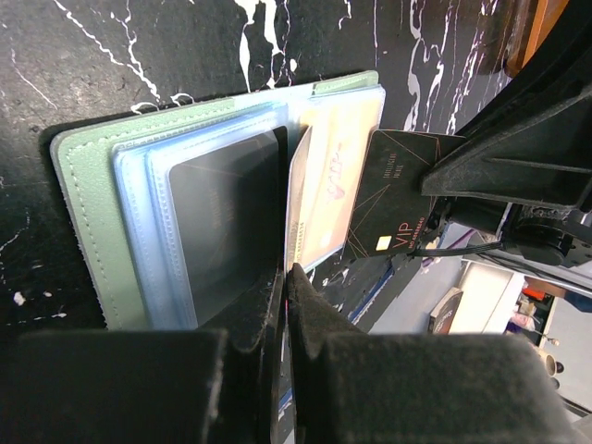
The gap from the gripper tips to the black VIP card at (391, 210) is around 9.4 cm.
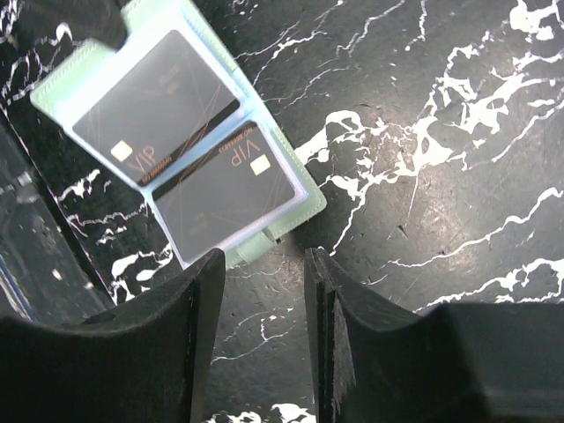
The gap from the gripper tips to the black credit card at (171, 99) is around 10.9 cm.
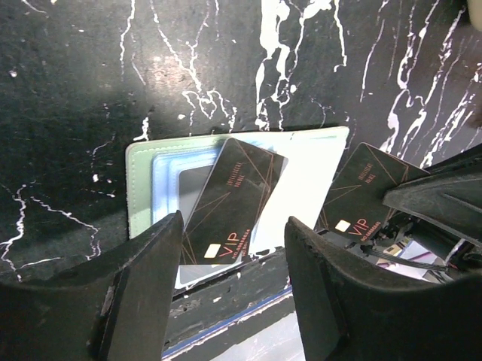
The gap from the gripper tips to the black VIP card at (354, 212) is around 13.4 cm.
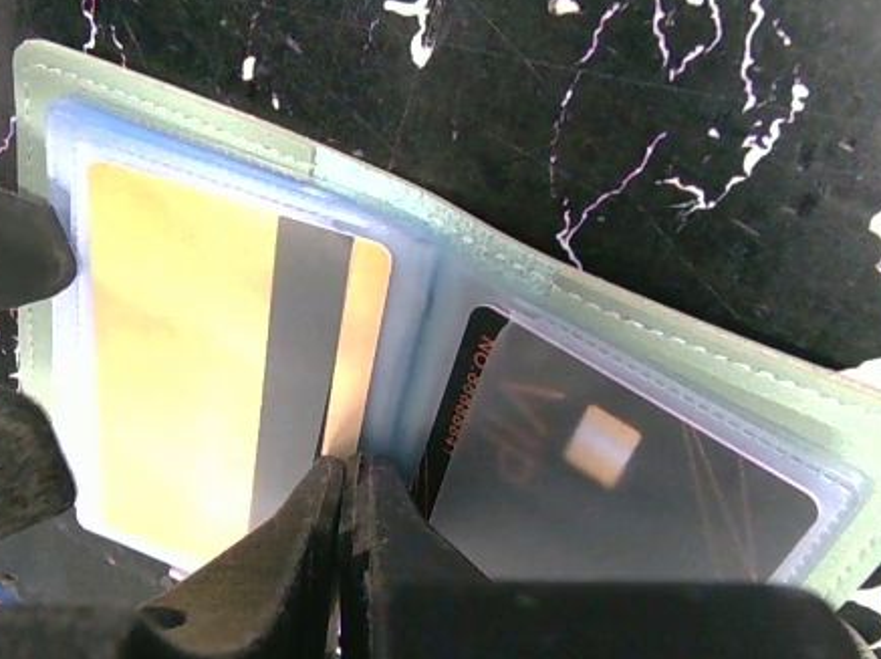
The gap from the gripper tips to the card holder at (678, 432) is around 6.1 cm.
